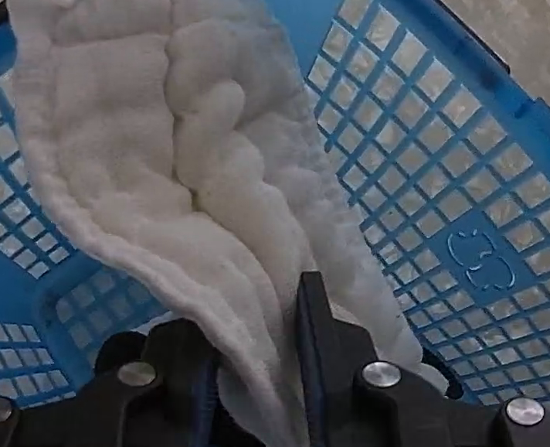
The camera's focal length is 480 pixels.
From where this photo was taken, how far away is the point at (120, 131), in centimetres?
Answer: 9.1cm.
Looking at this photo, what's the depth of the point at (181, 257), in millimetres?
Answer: 90mm.
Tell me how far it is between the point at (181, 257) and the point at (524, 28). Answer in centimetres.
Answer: 32.1cm.
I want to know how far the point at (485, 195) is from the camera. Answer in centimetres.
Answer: 12.4cm.
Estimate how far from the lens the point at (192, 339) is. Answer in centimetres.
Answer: 8.5cm.
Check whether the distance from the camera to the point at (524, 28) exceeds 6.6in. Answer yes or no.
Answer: Yes.
